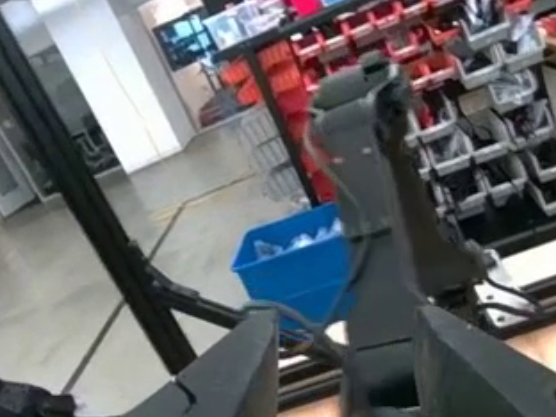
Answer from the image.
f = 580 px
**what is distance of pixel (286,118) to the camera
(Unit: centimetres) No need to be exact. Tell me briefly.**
In camera coordinates, pixel (286,118) has a depth of 279 cm.

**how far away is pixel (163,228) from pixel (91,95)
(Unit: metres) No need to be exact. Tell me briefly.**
distance from pixel (91,95) to pixel (163,228) is roughly 1.68 m

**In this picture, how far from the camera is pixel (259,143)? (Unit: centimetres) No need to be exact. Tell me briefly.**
Relative to the camera, pixel (259,143) sits at a depth of 293 cm.

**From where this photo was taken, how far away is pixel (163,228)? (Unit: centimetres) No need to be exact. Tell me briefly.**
Pixel (163,228) has a depth from the camera of 503 cm.

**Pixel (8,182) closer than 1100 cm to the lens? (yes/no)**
yes

